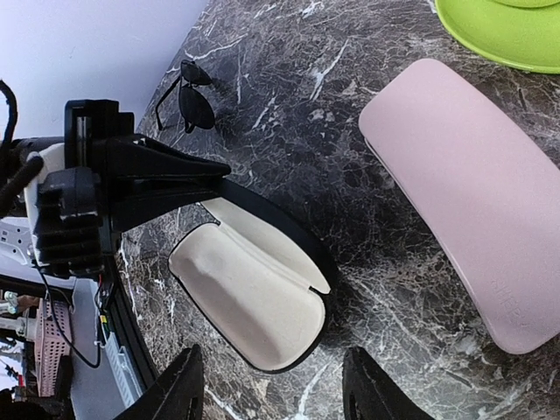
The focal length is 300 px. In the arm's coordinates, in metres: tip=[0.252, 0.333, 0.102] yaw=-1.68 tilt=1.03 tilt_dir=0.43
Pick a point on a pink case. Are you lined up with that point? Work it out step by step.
Pink case: at (475, 177)
Where the gripper would land, going straight down: (377, 341)
Offset right in the picture ≈ 0.074 m
Offset up in the picture ≈ 0.071 m
Picture right, in the arm's axes = (cos(yaw), sin(yaw)) = (cos(-1.68), sin(-1.68)) = (-0.109, -0.994)
Picture up, in the arm's axes = (-sin(yaw), cos(yaw)) = (0.994, -0.109)
Move = offset right * picture right + offset up * picture up = 0.074 * (-0.109, -0.994) + 0.071 * (0.994, -0.109) = (0.063, -0.081) m
Goal = tip + move = (0.252, 0.333) + (0.063, -0.081) = (0.315, 0.252) m
Length of the move = sqrt(0.063^2 + (-0.081)^2) = 0.103 m
Lined up (within 0.02 m)? 0.103 >= 0.02, so no
